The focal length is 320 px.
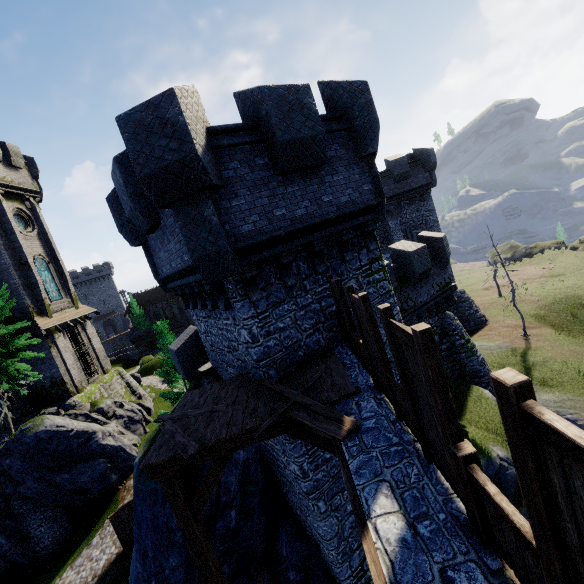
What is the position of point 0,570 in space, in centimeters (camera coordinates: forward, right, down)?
(1983, -1755, 1673)

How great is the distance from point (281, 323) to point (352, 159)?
15.8ft

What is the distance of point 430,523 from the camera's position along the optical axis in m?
3.26

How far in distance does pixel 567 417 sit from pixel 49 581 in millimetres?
29322

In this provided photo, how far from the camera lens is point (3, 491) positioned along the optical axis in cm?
2133

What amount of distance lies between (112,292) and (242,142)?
83.1 m

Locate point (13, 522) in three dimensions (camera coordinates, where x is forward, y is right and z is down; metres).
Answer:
(20.77, -17.63, 14.56)

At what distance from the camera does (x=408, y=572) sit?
2.91 m

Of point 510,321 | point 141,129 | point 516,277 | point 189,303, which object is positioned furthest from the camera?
point 516,277

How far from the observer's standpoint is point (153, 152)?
603 cm

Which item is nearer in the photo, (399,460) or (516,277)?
(399,460)

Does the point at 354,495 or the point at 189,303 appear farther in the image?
the point at 189,303

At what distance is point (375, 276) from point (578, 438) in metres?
8.36

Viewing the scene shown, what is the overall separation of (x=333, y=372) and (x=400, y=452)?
2.83 metres

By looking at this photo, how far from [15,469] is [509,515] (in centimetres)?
2626

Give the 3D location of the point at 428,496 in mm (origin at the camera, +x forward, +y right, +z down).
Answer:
(3549, 1493, 2229)

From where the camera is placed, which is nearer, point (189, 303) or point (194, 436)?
point (194, 436)

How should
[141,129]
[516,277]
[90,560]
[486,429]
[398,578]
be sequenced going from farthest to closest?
1. [516,277]
2. [90,560]
3. [486,429]
4. [141,129]
5. [398,578]

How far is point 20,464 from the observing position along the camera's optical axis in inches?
760

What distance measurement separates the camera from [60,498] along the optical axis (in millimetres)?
20858

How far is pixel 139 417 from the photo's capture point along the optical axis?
26.4 m

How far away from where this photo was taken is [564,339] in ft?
72.4

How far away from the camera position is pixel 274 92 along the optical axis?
6.82 metres
